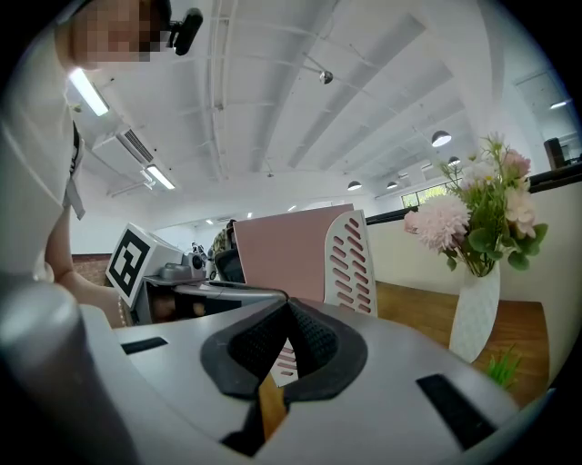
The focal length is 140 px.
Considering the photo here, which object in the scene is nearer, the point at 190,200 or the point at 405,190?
the point at 190,200

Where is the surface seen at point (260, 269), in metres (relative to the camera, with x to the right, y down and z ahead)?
(-0.046, 0.061, 0.207)

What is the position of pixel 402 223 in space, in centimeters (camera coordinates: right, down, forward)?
(40.6, -2.3, 41.4)

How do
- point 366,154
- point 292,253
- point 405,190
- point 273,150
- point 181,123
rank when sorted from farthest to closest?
point 405,190 > point 366,154 > point 273,150 > point 181,123 > point 292,253

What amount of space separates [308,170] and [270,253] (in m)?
5.346

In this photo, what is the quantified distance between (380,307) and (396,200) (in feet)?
24.631

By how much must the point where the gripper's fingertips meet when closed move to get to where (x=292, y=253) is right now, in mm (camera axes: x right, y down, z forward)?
(11, -14, 115)

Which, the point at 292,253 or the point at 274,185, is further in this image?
the point at 274,185

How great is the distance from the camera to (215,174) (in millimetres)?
3719

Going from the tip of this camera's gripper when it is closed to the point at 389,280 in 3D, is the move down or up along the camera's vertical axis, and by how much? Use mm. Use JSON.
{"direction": "down", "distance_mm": 150}

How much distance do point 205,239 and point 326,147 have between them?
18.400ft

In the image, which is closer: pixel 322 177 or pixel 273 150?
pixel 273 150

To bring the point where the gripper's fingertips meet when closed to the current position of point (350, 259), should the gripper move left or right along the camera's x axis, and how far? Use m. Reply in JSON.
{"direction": "right", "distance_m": 0.121}

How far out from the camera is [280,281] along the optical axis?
0.697 feet

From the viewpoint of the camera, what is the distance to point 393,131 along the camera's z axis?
9.908ft

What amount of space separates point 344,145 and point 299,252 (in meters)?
4.884

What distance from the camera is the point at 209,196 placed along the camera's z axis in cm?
401.4

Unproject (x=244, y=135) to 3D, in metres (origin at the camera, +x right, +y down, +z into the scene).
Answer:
(-1.072, -2.223, 2.767)

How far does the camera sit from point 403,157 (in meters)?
4.116

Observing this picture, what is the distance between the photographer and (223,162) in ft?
10.482

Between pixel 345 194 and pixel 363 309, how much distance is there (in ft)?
19.115

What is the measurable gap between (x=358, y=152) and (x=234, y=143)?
3.944m

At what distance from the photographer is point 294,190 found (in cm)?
479.0

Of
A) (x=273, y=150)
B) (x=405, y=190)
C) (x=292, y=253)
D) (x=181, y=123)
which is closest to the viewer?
(x=292, y=253)

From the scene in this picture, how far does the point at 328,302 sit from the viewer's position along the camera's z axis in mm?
223

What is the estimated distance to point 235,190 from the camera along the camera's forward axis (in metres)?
4.245

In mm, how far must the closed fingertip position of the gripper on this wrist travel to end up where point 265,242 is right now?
115
